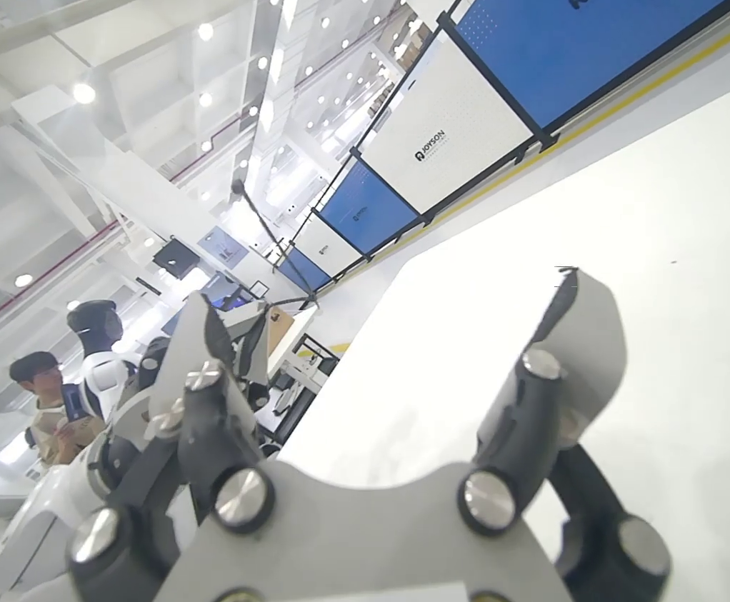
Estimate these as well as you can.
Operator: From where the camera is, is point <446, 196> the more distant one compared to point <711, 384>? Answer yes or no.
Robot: yes
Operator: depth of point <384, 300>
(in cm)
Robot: 74
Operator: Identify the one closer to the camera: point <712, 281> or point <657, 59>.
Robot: point <712, 281>
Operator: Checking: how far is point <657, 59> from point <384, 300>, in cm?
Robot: 221
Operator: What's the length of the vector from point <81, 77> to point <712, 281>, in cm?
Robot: 637
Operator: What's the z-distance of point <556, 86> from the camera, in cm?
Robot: 192
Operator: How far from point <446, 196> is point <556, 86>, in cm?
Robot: 123
